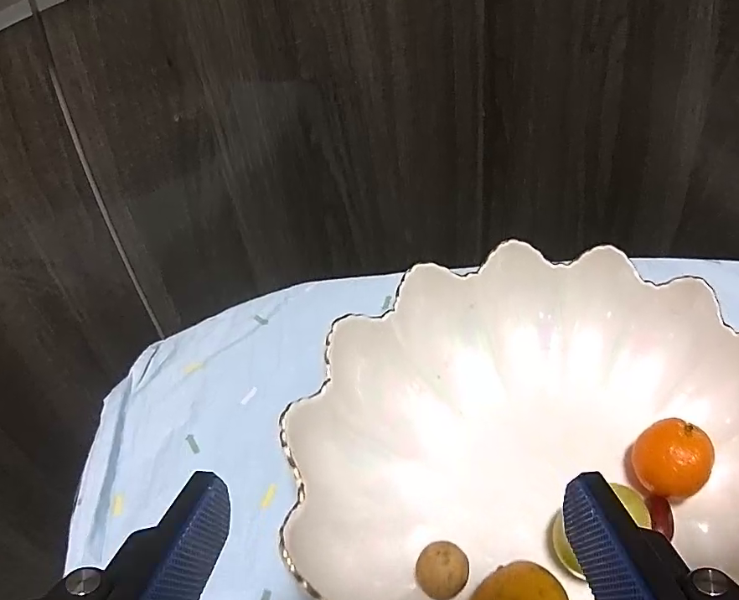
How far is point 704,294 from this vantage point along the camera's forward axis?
264 millimetres

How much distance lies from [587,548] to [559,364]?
223mm

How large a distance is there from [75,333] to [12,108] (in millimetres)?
198

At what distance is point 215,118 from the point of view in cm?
39.1

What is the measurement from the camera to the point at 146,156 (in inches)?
14.45

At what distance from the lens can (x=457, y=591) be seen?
0.677ft

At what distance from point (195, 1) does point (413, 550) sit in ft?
1.293

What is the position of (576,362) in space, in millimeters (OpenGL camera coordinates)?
(128, -37, -301)

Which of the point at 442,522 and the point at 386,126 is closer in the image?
the point at 442,522

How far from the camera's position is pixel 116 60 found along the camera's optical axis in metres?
0.313

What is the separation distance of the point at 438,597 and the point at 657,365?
191mm

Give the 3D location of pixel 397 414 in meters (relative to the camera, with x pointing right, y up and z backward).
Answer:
(0.015, -0.063, -0.278)

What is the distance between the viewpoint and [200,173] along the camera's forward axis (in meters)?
0.407

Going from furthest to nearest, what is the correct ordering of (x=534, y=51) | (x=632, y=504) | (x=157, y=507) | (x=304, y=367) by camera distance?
1. (x=534, y=51)
2. (x=304, y=367)
3. (x=157, y=507)
4. (x=632, y=504)

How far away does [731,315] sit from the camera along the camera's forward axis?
1.077ft

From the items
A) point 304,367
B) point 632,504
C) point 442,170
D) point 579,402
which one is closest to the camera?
point 632,504

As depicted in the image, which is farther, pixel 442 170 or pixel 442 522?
pixel 442 170

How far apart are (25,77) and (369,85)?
1.024 feet

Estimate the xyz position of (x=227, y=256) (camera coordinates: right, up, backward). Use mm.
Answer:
(-132, 41, -466)

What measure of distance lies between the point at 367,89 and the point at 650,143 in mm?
281

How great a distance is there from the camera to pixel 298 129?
0.447 metres

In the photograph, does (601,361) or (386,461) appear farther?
(601,361)

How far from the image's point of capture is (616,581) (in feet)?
0.250
